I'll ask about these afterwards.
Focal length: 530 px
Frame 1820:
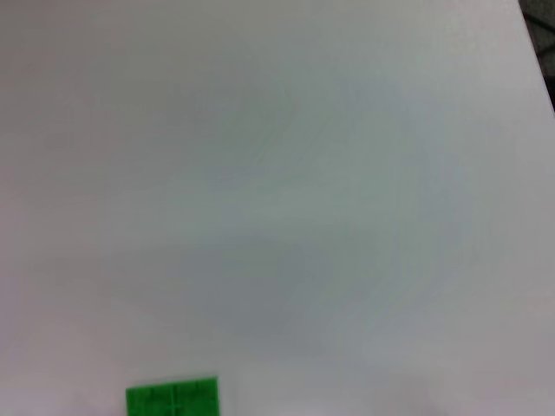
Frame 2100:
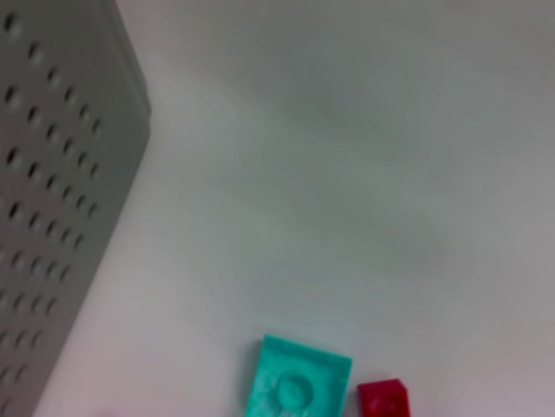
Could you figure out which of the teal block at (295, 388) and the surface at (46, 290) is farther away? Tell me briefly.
The teal block at (295, 388) is further away.
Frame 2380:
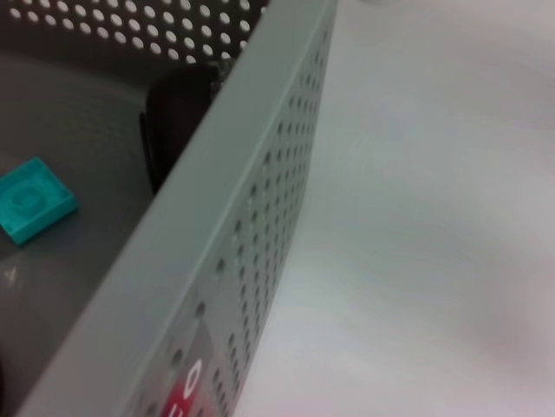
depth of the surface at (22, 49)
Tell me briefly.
289 millimetres.
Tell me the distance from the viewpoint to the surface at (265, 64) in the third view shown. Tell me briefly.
87 millimetres or so.
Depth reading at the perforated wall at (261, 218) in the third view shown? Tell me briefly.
I'd estimate 140 millimetres.
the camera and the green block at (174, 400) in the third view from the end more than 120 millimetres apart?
Yes
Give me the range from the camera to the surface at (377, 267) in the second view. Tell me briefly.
197 millimetres from the camera.
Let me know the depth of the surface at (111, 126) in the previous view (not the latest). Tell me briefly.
Somewhere near 158 millimetres.
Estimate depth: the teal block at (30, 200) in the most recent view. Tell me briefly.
Close to 244 millimetres.
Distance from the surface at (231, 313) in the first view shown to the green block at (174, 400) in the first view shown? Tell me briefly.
Somewhere around 37 millimetres.
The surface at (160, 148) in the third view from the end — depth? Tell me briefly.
Approximately 213 millimetres.
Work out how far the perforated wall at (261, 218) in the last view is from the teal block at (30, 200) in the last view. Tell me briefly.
~150 millimetres
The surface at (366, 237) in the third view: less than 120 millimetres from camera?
No
